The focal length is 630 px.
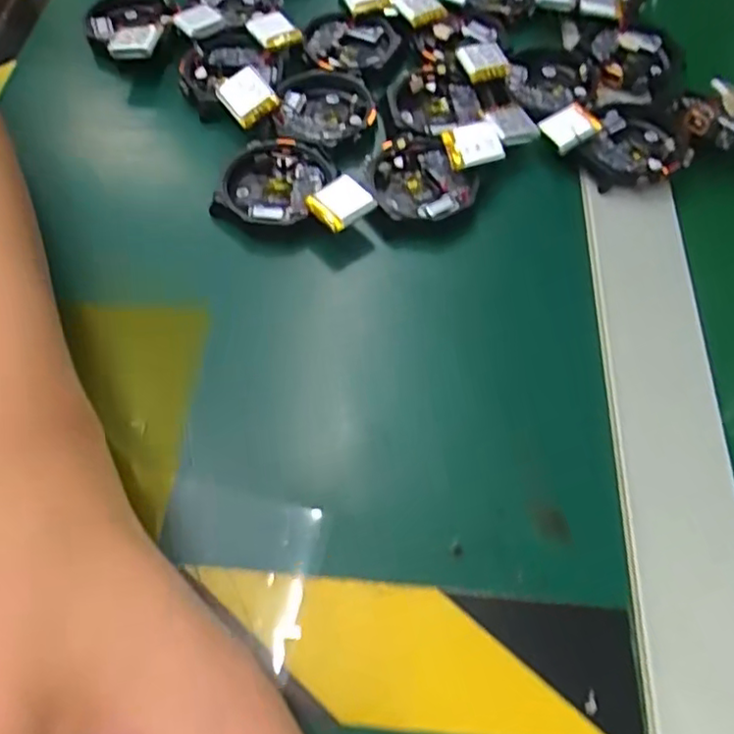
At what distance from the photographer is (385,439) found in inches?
13.09

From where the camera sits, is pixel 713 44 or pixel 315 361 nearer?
pixel 315 361

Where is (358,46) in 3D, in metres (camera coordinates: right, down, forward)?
(-0.004, -0.165, 0.326)

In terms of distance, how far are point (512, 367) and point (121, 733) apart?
0.237 metres

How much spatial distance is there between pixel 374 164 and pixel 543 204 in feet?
0.255

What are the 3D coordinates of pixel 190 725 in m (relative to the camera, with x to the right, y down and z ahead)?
(-0.034, 0.070, 0.123)

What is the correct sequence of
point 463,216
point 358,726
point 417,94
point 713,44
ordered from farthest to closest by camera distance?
point 713,44 > point 417,94 > point 463,216 > point 358,726

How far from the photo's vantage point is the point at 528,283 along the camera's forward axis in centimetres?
29.6

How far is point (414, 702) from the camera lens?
0.591ft

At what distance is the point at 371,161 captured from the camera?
280 mm

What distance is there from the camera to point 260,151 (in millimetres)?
281

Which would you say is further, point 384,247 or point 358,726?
point 384,247

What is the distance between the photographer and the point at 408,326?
0.988 ft

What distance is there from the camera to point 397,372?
12.48 inches

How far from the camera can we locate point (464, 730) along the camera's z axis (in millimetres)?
178

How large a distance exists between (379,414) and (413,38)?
0.627ft

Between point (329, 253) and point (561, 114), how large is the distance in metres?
0.126

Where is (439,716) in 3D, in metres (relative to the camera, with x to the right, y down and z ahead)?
(0.020, 0.099, 0.179)

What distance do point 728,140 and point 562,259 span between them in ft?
0.287

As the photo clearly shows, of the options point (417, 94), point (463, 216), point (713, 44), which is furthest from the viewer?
point (713, 44)

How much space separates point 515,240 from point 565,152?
0.146 ft

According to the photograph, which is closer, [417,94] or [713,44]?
[417,94]

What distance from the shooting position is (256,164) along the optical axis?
0.282 metres
